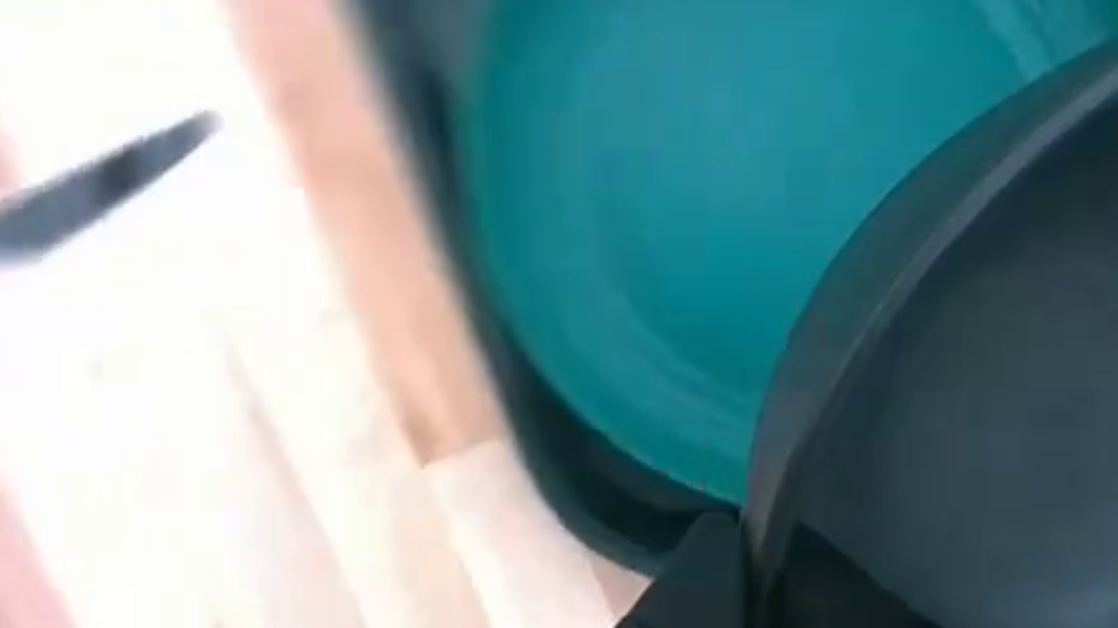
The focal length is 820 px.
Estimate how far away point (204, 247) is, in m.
0.291
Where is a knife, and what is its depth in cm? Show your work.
Location: (8, 234)
Endpoints: (25, 190), (51, 247)
Span in pixels = √((51 - 25)² + (247 - 190)²) = 63 px
Actual span ≈ 2.2 cm
Depth = focal length · actual span / span in pixels = 820 · 2.2 / 63 = 28.6 cm
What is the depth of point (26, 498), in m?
0.288
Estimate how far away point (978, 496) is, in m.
0.141
